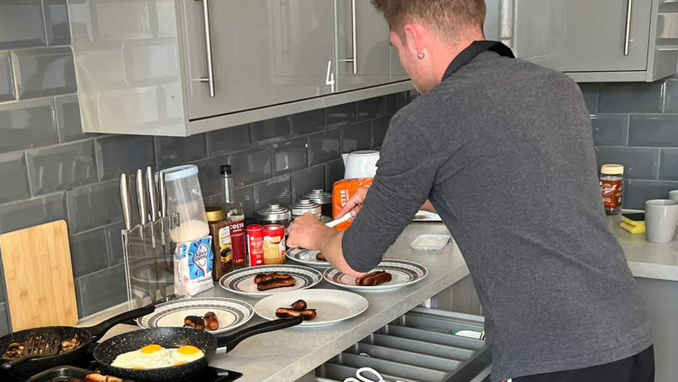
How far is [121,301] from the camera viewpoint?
80.7 inches

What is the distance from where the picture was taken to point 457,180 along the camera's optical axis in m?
1.61

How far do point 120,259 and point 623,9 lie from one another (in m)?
1.65

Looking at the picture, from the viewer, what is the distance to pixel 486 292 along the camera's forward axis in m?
1.66

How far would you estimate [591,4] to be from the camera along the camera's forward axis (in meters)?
2.58

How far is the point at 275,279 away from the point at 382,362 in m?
0.36

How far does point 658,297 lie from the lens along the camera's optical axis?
7.84 feet

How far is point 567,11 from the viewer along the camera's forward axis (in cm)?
262

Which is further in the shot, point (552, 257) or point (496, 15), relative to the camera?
point (496, 15)

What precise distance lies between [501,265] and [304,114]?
125cm

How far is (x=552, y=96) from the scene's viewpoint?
162 cm

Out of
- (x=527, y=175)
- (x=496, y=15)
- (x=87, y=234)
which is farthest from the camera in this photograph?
(x=496, y=15)

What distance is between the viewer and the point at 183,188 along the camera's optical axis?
81.4 inches

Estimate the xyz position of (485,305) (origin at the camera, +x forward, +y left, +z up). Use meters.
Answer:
(1.68, -0.30, -0.24)

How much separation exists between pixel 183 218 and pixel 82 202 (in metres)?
0.26

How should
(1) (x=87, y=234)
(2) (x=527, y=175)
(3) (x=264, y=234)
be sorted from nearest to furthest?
(2) (x=527, y=175) → (1) (x=87, y=234) → (3) (x=264, y=234)

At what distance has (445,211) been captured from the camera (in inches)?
66.1

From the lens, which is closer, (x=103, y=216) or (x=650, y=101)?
(x=103, y=216)

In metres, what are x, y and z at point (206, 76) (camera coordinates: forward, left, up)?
(1.81, 0.30, 0.25)

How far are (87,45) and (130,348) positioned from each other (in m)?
0.71

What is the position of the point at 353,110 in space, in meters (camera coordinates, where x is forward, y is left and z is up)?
(2.99, -0.05, 0.29)

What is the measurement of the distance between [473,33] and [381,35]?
2.76 feet

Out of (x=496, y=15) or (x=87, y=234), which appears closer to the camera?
(x=87, y=234)
